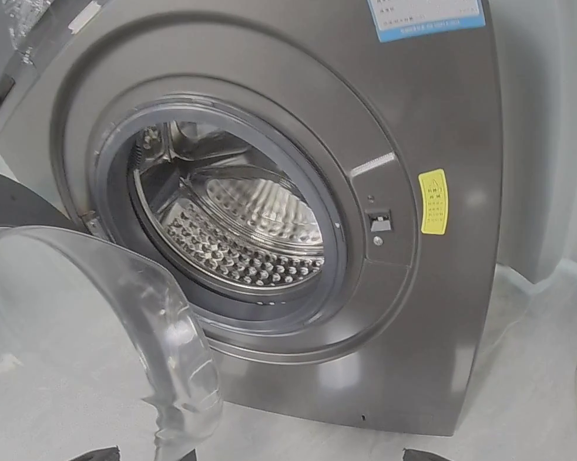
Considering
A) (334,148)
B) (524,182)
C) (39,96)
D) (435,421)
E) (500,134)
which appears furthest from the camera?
(524,182)

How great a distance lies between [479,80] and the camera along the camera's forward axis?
0.578ft

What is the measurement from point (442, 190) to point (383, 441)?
0.504 meters

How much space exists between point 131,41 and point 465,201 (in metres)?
0.292

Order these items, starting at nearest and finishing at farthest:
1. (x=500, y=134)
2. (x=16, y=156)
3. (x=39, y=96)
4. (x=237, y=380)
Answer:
(x=500, y=134) < (x=39, y=96) < (x=16, y=156) < (x=237, y=380)

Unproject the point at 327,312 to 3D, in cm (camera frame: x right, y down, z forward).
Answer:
(4.6, 9.3, 34.4)

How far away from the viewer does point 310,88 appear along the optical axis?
0.708 feet

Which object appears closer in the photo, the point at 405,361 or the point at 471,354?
the point at 471,354

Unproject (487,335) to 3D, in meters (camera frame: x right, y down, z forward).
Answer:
(0.461, 0.216, 0.612)

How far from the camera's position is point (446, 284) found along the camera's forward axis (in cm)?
26.9

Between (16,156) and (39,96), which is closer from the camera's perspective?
(39,96)

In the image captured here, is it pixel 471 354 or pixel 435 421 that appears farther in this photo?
pixel 435 421

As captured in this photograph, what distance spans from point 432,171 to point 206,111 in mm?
182

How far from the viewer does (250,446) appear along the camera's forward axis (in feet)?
1.800

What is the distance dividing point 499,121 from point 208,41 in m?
0.207

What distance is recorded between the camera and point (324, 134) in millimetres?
235

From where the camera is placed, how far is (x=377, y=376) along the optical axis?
383 mm

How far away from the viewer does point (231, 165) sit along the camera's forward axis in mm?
621

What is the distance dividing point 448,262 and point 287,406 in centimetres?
44.8

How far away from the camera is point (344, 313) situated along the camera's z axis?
0.337 metres

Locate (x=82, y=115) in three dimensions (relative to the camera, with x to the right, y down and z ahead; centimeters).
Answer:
(-21.3, -13.3, 28.3)

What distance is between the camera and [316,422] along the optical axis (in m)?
0.560

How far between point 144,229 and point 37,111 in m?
0.221
